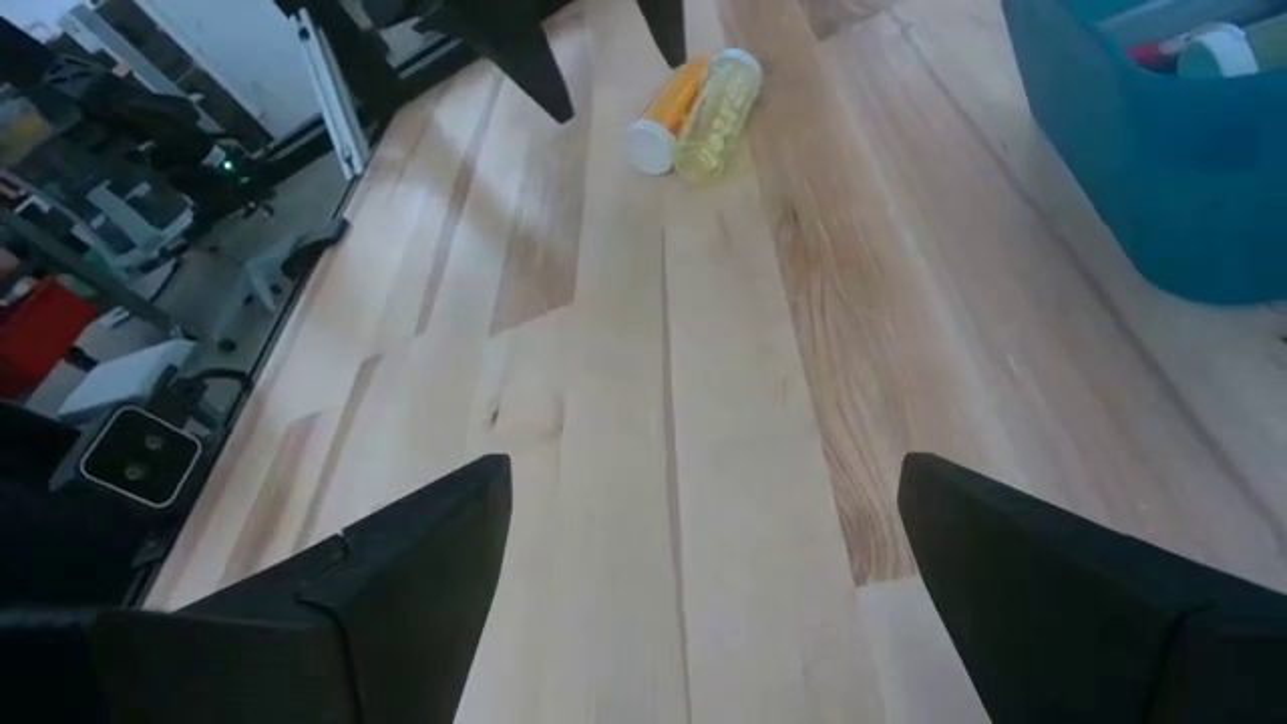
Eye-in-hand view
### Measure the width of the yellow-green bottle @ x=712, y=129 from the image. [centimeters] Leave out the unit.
2.3

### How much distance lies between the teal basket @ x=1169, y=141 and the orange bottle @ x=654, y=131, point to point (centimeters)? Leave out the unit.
20.6

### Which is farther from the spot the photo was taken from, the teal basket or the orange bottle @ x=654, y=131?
orange bottle

